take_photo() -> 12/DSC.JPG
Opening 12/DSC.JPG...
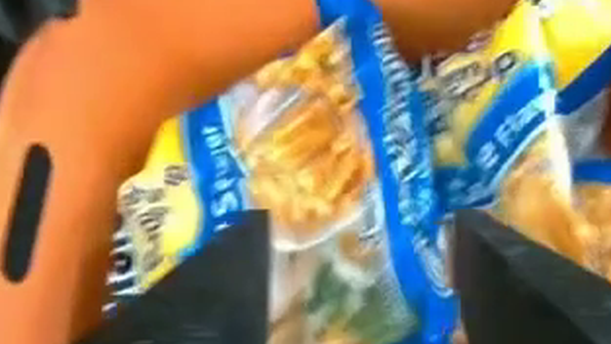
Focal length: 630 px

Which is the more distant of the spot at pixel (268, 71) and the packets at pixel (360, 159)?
the spot at pixel (268, 71)

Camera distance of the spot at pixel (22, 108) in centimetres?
20.7 cm

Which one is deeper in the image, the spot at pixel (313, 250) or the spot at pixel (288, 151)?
the spot at pixel (288, 151)

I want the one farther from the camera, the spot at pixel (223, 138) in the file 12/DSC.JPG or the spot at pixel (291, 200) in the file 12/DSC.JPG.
the spot at pixel (223, 138) in the file 12/DSC.JPG

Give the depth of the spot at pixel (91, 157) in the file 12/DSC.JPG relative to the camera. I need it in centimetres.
23.1 cm

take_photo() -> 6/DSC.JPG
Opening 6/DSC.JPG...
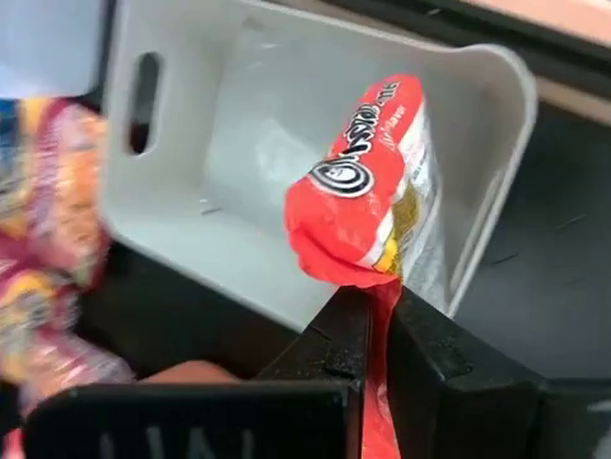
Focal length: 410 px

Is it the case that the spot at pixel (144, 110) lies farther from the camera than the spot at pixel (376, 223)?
yes

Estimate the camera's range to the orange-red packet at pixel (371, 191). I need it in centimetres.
8.8 cm

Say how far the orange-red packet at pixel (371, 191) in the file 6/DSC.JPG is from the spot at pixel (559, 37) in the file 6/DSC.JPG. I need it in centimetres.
16.5 cm

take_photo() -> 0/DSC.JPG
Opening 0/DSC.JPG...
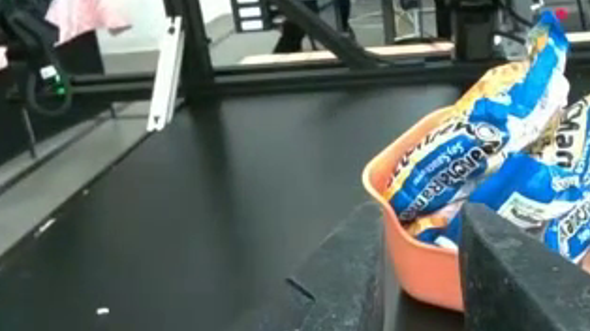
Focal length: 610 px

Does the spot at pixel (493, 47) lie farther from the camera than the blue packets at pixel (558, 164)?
yes

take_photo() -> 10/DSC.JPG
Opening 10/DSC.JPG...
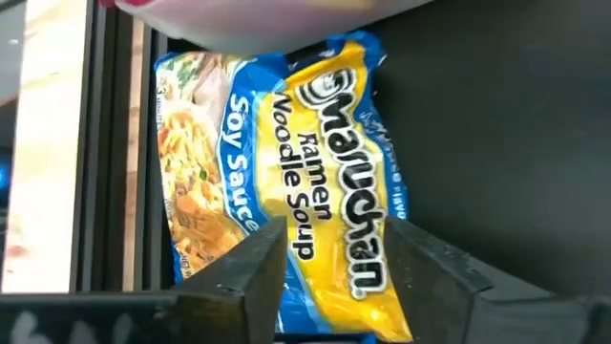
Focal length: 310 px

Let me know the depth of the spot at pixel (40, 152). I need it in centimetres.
21.7 cm

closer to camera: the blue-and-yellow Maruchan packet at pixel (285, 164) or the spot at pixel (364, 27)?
the blue-and-yellow Maruchan packet at pixel (285, 164)

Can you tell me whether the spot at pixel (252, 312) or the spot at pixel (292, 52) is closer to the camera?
the spot at pixel (252, 312)

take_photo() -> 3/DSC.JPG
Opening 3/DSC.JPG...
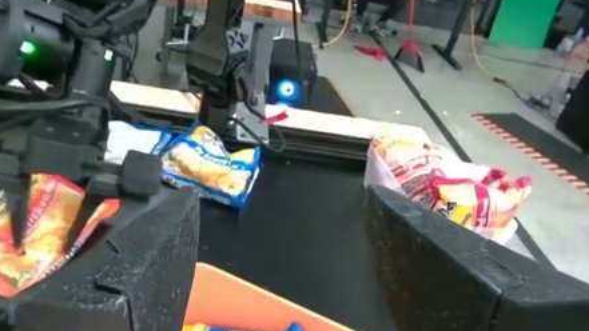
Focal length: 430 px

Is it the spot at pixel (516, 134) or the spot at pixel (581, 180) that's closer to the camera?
the spot at pixel (581, 180)

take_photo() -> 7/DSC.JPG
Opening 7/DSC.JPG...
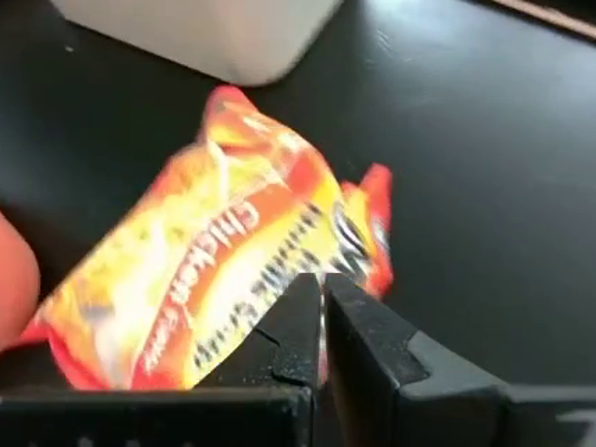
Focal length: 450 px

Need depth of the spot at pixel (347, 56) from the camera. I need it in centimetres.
24.7 cm

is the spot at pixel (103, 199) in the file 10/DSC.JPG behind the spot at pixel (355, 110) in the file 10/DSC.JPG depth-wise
yes

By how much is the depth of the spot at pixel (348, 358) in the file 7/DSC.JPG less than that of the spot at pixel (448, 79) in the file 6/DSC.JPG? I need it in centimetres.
12.9 cm

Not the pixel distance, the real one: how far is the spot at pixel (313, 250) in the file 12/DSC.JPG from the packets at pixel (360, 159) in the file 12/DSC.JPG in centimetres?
3.0 cm

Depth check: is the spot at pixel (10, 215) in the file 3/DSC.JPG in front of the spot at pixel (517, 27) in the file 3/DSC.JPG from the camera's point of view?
yes

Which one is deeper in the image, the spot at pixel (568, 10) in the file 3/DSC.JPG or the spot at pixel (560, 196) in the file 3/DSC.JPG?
the spot at pixel (568, 10) in the file 3/DSC.JPG

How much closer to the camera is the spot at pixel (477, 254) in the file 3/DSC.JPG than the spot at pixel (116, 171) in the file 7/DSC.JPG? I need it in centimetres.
15.8 cm

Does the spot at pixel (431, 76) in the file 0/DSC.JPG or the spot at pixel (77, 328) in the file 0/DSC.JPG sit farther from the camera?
the spot at pixel (431, 76) in the file 0/DSC.JPG

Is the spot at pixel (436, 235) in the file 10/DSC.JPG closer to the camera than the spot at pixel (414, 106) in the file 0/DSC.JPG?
yes

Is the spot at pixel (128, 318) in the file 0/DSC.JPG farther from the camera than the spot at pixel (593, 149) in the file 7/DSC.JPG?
yes

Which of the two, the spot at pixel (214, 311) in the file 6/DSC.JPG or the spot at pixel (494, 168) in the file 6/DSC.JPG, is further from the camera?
the spot at pixel (214, 311) in the file 6/DSC.JPG

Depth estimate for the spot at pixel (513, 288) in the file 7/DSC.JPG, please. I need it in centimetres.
18.2 cm

